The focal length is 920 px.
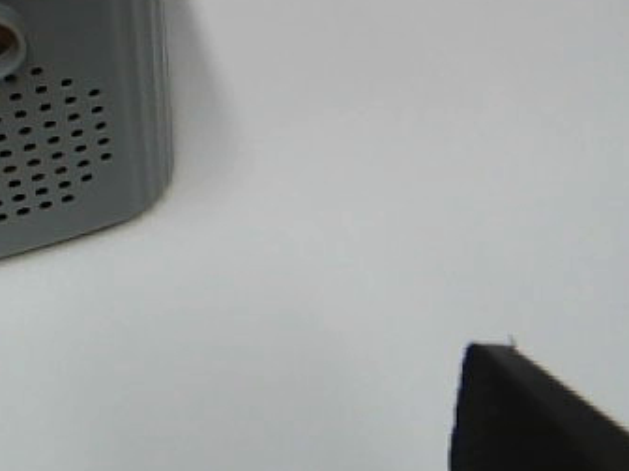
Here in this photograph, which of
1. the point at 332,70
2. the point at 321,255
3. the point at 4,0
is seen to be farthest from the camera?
the point at 332,70

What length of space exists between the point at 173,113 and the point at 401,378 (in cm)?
19.5

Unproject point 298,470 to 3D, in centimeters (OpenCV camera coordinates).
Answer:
(-0.7, 9.5, 38.4)

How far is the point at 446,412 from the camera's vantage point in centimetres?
40.3

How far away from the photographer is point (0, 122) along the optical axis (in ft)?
1.167

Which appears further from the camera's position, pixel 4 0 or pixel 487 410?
pixel 4 0

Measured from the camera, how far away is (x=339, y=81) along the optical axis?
0.521 m

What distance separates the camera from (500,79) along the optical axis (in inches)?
20.74

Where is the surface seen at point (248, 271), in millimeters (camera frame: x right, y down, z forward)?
(-32, 17, 441)

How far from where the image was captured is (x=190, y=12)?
55.4 centimetres

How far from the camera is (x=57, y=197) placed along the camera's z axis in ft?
1.333

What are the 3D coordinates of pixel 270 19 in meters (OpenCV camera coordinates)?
(-0.026, -0.131, 0.553)

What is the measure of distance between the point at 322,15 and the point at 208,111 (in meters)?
0.104

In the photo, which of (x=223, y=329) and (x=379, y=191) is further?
(x=379, y=191)

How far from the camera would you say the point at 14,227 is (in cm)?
41.1

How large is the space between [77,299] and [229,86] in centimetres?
15.9

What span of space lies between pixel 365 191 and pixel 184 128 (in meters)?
0.105

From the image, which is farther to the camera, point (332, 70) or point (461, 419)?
point (332, 70)

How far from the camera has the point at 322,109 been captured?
19.99 inches

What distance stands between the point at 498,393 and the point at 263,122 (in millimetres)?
401

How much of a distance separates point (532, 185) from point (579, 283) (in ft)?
0.193

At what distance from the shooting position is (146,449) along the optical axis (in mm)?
384

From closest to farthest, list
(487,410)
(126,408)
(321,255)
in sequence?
(487,410)
(126,408)
(321,255)
